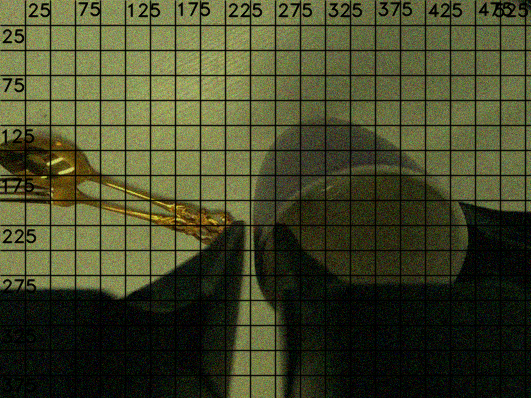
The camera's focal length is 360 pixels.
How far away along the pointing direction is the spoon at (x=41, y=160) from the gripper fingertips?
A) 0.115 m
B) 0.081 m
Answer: A
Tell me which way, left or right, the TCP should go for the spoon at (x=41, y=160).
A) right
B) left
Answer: B
